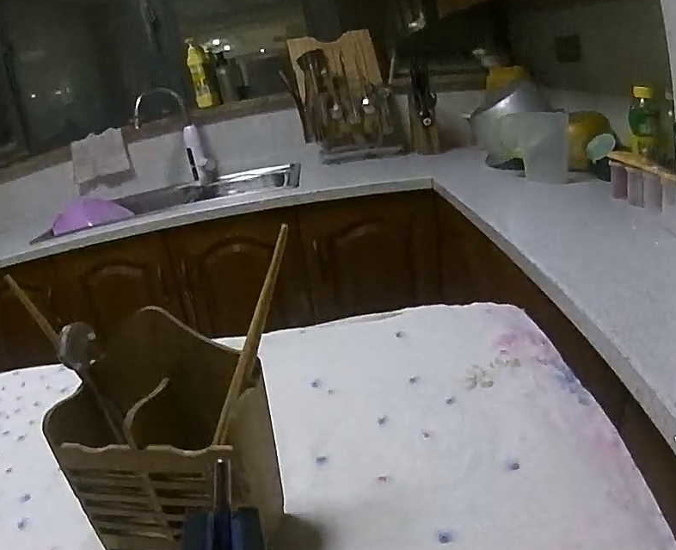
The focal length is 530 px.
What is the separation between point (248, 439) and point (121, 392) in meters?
0.117

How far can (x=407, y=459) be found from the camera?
44.0cm

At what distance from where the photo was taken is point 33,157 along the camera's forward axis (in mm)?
1792

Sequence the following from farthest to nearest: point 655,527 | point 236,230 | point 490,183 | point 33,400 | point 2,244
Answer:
point 2,244 > point 236,230 > point 490,183 > point 33,400 > point 655,527

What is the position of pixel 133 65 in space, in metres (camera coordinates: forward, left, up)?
(1.844, 0.729, 0.845)

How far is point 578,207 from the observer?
947 mm

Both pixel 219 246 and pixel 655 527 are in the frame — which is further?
pixel 219 246

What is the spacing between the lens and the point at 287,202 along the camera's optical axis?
133.1 cm

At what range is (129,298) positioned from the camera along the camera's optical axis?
1.398 meters

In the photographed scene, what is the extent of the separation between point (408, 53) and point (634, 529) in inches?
71.96

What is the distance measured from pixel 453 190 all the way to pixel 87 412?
96.7 centimetres

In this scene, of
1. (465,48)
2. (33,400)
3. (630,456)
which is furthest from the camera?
(465,48)

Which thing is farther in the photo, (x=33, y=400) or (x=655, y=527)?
(x=33, y=400)

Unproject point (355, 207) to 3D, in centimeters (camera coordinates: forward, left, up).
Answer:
(135.0, -4.8, 17.3)

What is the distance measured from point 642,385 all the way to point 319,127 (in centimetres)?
136.2

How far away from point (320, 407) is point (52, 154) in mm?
1737

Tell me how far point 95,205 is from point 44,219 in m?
0.382

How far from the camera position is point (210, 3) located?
1.794 m

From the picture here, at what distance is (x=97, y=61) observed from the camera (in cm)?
182.8

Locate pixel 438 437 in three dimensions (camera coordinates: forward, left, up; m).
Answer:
(0.461, -0.095, -0.142)

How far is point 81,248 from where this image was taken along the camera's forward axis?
1.340m

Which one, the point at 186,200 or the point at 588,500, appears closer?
the point at 588,500

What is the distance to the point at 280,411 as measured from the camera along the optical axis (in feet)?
1.721
